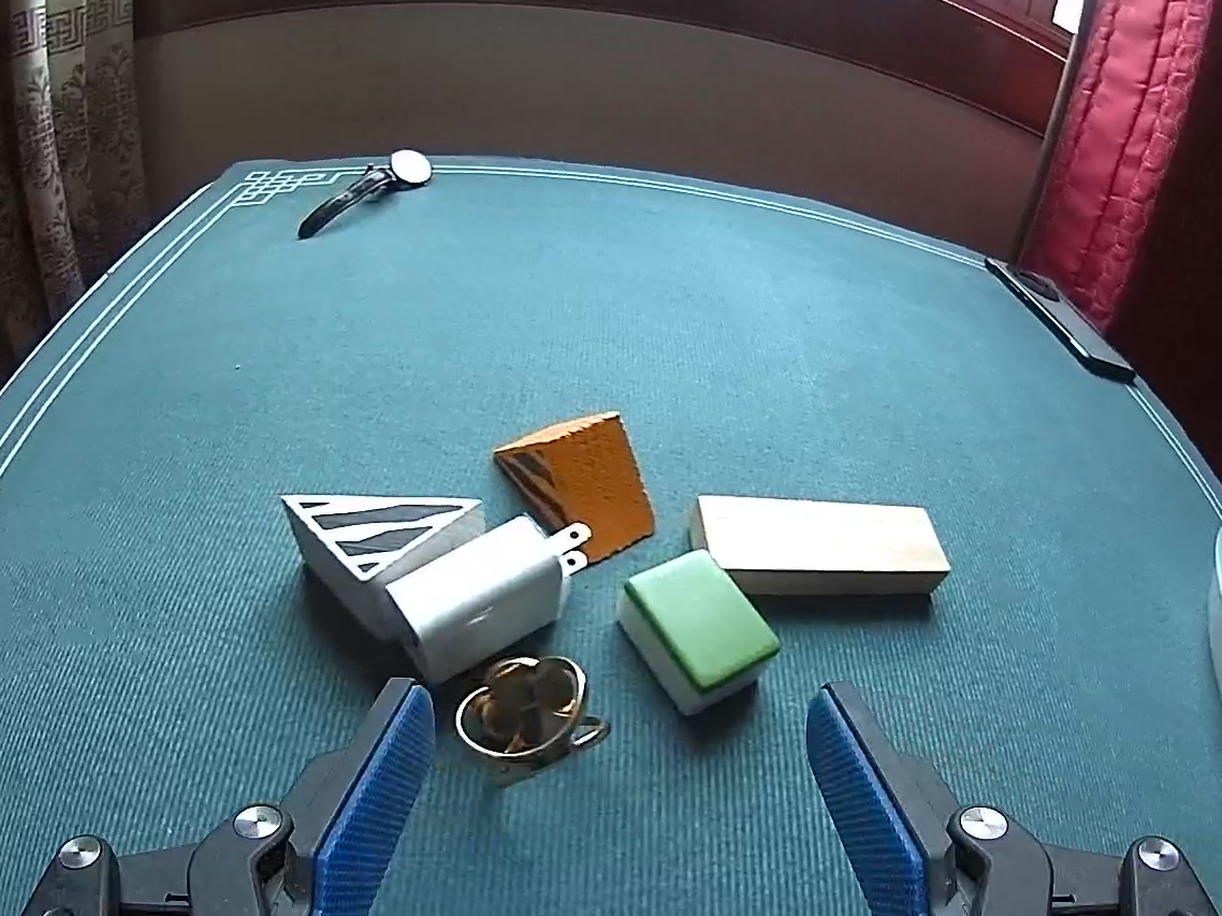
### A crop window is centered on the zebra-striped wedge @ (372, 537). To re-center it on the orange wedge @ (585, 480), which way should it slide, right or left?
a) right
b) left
a

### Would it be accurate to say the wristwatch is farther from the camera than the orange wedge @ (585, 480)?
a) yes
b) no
a

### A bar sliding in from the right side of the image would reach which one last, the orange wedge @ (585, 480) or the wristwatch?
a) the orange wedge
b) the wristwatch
b

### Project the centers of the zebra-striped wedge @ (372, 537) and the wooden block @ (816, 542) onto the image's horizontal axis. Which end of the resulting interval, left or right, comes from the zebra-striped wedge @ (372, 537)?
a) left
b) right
a

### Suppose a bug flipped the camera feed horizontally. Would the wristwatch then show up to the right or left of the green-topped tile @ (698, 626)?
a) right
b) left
a

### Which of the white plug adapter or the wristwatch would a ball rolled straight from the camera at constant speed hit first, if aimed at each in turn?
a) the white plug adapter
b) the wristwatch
a

